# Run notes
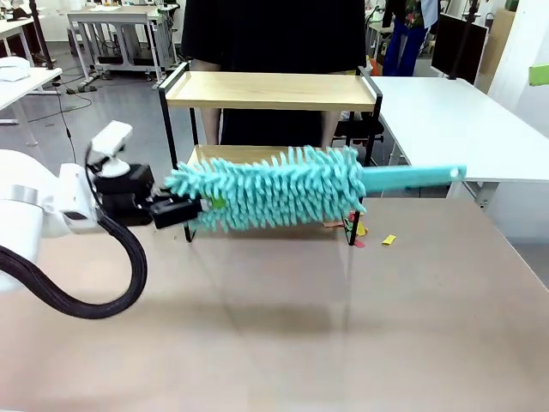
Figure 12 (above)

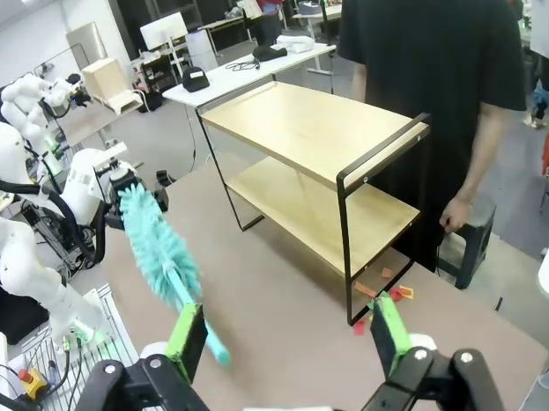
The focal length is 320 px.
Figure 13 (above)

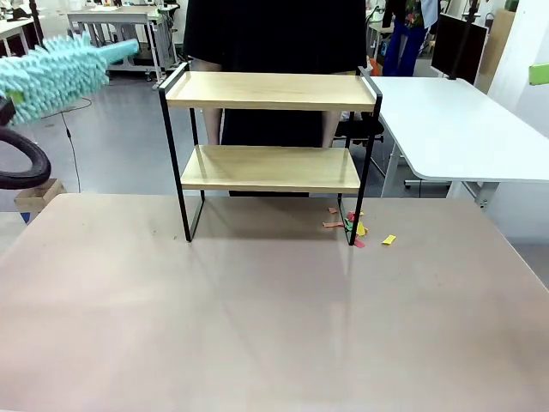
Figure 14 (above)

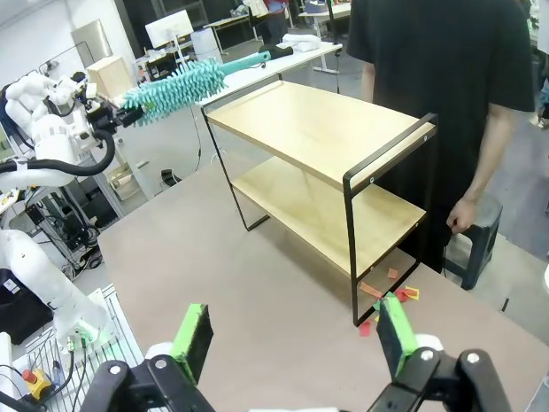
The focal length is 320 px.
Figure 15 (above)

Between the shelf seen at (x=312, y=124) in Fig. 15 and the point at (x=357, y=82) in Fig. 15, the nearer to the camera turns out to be the shelf seen at (x=312, y=124) in Fig. 15.
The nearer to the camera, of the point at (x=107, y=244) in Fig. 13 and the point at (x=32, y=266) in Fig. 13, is the point at (x=32, y=266) in Fig. 13.
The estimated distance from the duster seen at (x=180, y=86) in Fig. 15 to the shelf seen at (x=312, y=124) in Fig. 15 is 17.3 in.
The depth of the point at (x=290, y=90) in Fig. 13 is 25.5 in.
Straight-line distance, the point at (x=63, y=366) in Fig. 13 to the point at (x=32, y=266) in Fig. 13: 14.7 in.
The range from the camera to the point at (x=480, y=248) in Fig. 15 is 48.8 in.
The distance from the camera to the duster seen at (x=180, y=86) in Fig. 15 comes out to 30.2 in.
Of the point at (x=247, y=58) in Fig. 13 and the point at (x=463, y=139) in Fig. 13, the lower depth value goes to the point at (x=463, y=139) in Fig. 13.
